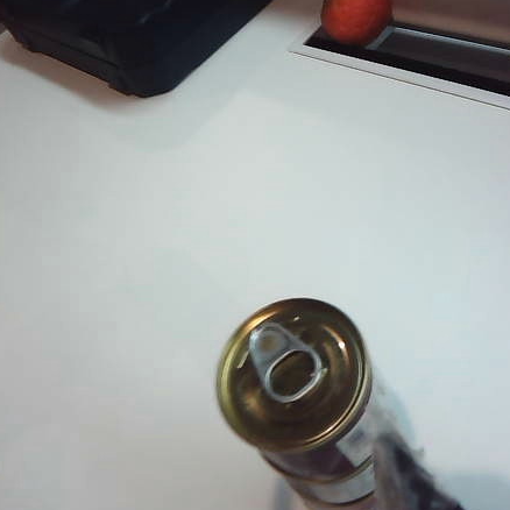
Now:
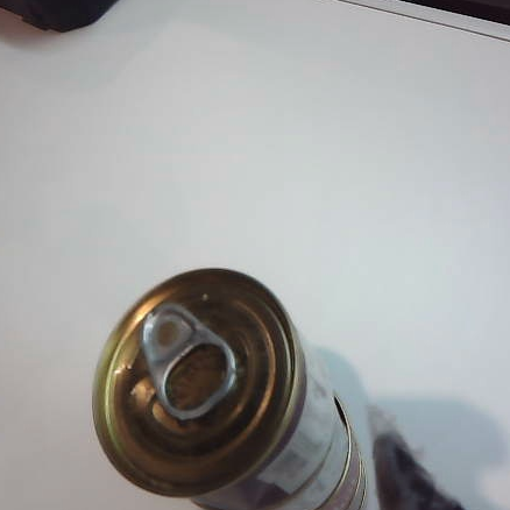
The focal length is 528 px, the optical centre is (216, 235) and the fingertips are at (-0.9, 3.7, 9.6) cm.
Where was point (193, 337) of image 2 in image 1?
[289, 346]
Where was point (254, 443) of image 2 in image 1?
[334, 420]
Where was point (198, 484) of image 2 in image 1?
[293, 446]
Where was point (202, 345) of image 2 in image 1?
[295, 351]
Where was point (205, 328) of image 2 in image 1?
[297, 340]
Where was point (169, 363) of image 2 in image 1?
[271, 363]
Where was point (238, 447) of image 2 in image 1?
[321, 423]
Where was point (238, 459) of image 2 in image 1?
[321, 430]
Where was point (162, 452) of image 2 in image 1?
[266, 424]
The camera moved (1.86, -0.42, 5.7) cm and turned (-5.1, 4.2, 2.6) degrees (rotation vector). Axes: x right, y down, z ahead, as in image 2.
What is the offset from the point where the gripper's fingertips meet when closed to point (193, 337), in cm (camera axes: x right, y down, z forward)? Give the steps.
In image 1: (289, 346)
Lens distortion: small
With the camera's turn undone = (289, 346) rotated by (5.1, -4.2, -2.6) degrees = (253, 295)
Disparity in x = 253 - 193 = 60 px
Pixels from centre = 253 - 216 = 37 px
Depth = (focal length · move right - pixels from centre · move ahead) / disparity = (528 · 1.86 - 37 · 5.7) / 60 = (982.08 - 210.9) / 60 = 771.18 / 60 = 12.9 cm
Right of the camera = (x - centre x) · depth / focal length = (193 - 216) · 12.9 / 528 = -0.6 cm
Down from the camera = (y - centre y) · depth / focal length = (337 - 235) · 12.9 / 528 = 2.5 cm
Offset = (right, down, depth) - fingertips = (-0.6, 2.5, 12.9) - (-0.9, 3.7, 9.6) = (0.3, -1.2, 3.3) cm
Would closing now pinch that exact spot? no
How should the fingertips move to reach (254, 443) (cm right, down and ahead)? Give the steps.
In image 1: (334, 420)
Lens distortion: small
With the camera's turn undone = (334, 420) rotated by (5.1, -4.2, -2.6) degrees = (298, 362)
Disparity in y = 362 - 443 = -81 px
Pixels from centre = 362 - 235 = 127 px
Depth = (focal length · move down - pixels from centre · move ahead) / disparity = (528 · (-0.42) - 127 · 5.7) / (-81) = (-221.76 - 723.9) / (-81) = -945.66 / (-81) = 11.7 cm
Right of the camera = (x - centre x) · depth / focal length = (254 - 216) · 11.7 / 528 = 0.8 cm
Down from the camera = (y - centre y) · depth / focal length = (443 - 235) · 11.7 / 528 = 4.6 cm
Offset = (right, down, depth) - fingertips = (0.8, 4.6, 11.7) - (-0.9, 3.7, 9.6) = (1.7, 0.9, 2.1) cm
Would closing now pinch that exact spot? no
